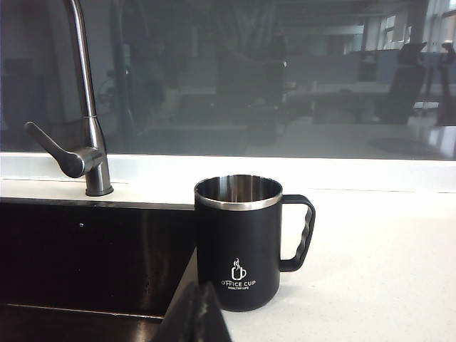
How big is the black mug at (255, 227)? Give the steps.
Actual size ≈ 12.5 cm
Opposite edges: (254, 176), (258, 306)
Apparent size = √((258 - 254)² + (306 - 176)²) = 130 px
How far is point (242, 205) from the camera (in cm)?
26.7
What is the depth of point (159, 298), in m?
0.551
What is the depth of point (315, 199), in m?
0.563
